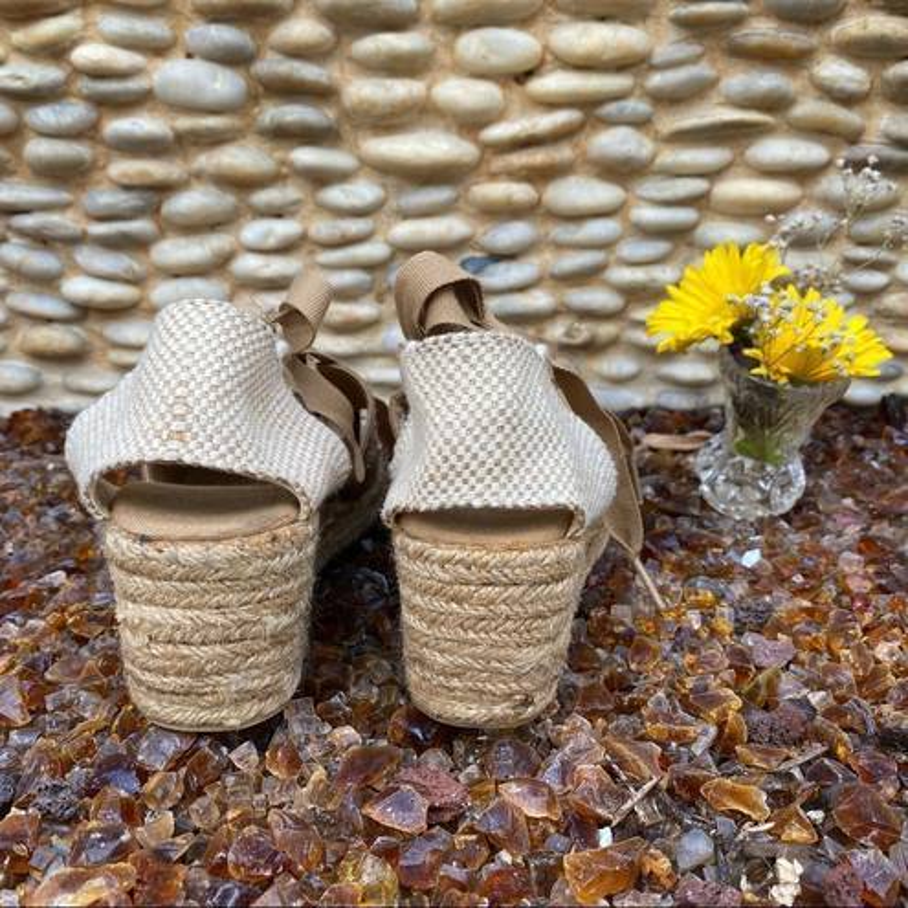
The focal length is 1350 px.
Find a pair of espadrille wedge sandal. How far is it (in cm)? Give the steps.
Location: (320, 479)
Edges: (88, 507), (633, 496)
Size in pixels = √((633 - 88)² + (507 - 496)²) = 545 px
True size ≈ 19.4 cm
Distance = focal length × true size / size in pixels = 1350 × 19.4 / 545 = 48.1 cm
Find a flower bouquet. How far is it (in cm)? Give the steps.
Location: (765, 369)
Edges: (758, 244), (773, 512)
Size in pixels = √((773 - 758)² + (512 - 244)²) = 268 px
True size ≈ 12.6 cm
Distance = focal length × true size / size in pixels = 1350 × 12.6 / 268 = 63.5 cm
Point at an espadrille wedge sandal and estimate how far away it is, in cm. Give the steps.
Location: (494, 503)
Edges: (465, 272), (505, 727)
Size in pixels = √((505 - 465)² + (727 - 272)²) = 457 px
True size ≈ 16.3 cm
Distance = focal length × true size / size in pixels = 1350 × 16.3 / 457 = 48.2 cm
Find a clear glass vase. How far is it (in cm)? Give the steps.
Location: (760, 441)
Edges: (732, 516), (780, 386)
Size in pixels = √((780 - 732)² + (516 - 386)²) = 139 px
True size ≈ 6.8 cm
Distance = focal length × true size / size in pixels = 1350 × 6.8 / 139 = 66.0 cm
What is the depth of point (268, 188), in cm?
69.8
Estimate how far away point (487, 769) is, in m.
0.486
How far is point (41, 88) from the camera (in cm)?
66.2
